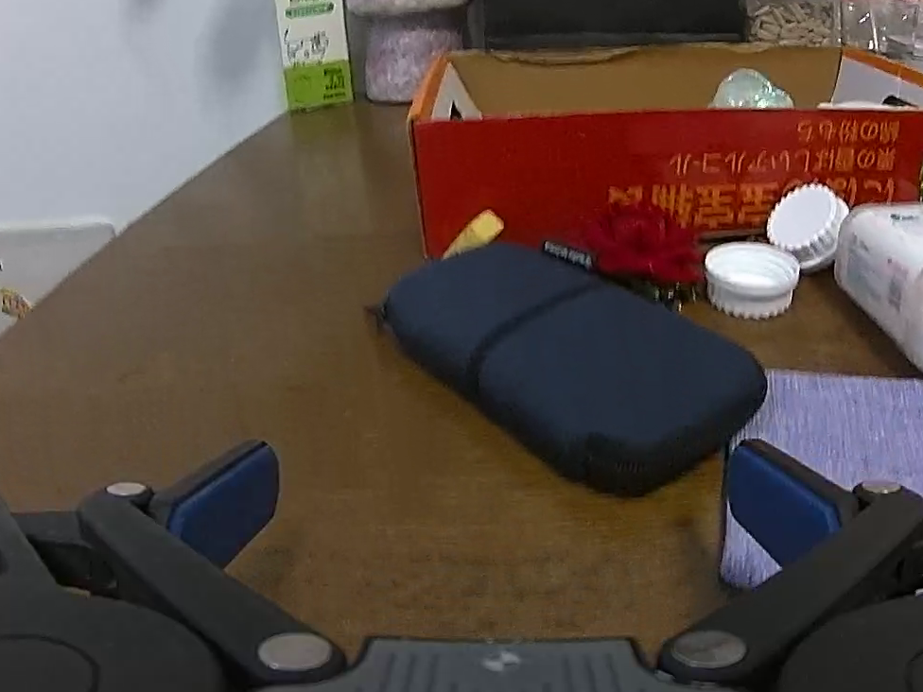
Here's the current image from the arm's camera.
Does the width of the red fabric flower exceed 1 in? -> yes
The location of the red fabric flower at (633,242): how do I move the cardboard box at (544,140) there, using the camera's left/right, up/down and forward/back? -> 1.4 in to the right, 1.8 in down and 0.9 in back
